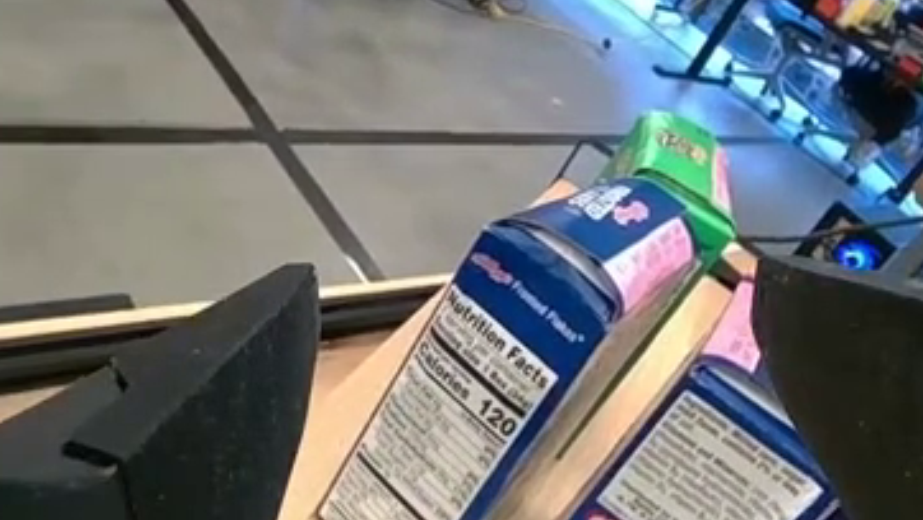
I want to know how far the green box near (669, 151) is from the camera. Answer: 299 mm
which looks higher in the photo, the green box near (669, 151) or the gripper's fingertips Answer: the green box near (669, 151)
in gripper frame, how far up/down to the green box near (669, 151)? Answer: down by 46 mm
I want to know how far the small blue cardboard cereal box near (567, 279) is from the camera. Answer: 200 mm
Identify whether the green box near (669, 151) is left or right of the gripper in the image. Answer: right
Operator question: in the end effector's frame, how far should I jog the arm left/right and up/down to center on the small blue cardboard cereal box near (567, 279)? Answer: right by 15 mm, then down by 42 mm
